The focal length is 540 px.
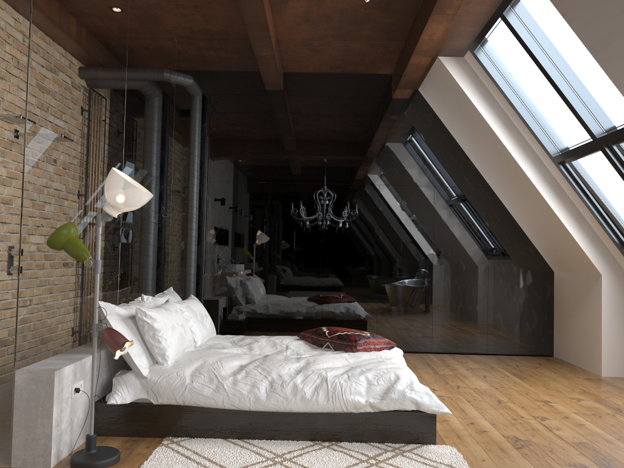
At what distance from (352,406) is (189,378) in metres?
1.01

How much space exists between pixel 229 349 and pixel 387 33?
346 centimetres

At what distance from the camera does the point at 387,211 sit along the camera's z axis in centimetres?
653

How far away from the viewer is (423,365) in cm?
566

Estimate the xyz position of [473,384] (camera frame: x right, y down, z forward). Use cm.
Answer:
(146, 136, 488)

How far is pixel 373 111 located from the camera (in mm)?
6577

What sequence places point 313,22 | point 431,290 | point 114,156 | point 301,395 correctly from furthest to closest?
point 431,290 → point 313,22 → point 114,156 → point 301,395

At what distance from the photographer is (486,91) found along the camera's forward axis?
5.47m

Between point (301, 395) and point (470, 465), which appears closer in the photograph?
point (470, 465)

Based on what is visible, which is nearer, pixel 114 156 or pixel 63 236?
pixel 63 236

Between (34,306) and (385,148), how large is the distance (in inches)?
179

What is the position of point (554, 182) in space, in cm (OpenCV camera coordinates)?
(244, -52, 542)

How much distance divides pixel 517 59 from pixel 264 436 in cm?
379

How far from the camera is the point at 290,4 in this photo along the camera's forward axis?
4829 millimetres

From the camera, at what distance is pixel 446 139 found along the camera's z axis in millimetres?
6555

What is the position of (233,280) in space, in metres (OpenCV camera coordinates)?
(-0.94, 0.56, 6.51)

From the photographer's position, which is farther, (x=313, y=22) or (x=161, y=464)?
(x=313, y=22)

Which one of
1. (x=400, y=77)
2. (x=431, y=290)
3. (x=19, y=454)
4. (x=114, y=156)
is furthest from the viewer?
(x=431, y=290)

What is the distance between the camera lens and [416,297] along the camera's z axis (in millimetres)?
6481

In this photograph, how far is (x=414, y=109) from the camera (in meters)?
6.57

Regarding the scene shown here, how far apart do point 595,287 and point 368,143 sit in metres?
2.95

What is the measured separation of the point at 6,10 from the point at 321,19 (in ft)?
8.84

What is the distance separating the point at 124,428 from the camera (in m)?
3.28
